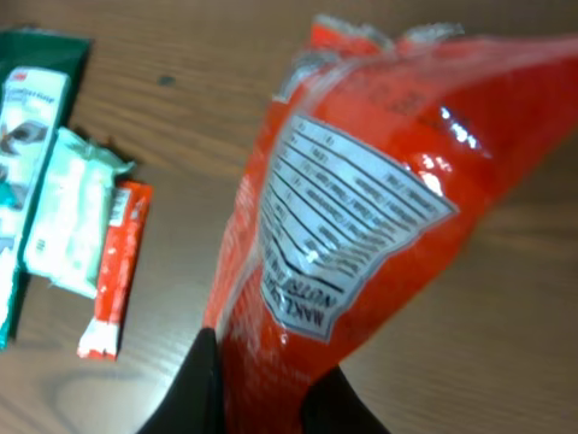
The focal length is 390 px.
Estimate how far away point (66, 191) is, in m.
0.340
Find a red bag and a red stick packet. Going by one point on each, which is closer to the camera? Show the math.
Red bag: pixel (417, 172), depth ≈ 6.7 cm
Red stick packet: pixel (99, 342), depth ≈ 33.5 cm
Comparison: 6.7 < 33.5
Closer: red bag
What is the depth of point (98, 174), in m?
0.326
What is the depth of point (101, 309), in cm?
33.2
